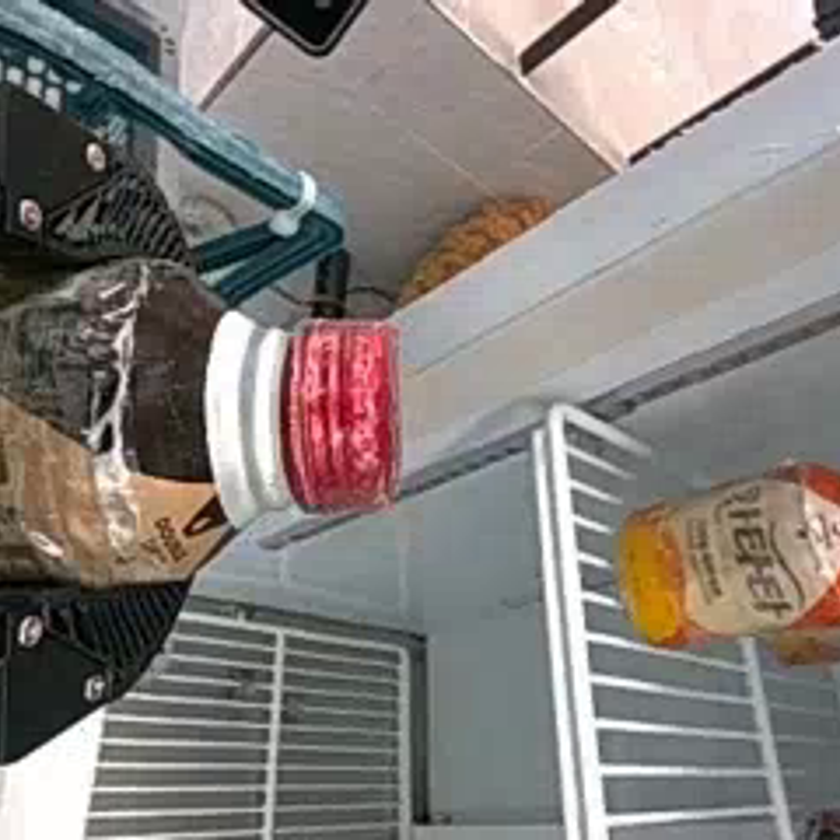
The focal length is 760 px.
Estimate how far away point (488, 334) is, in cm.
32.0
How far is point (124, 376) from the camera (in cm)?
13.7
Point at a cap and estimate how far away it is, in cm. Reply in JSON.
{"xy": [341, 421], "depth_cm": 14.6}
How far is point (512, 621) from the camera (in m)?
0.766
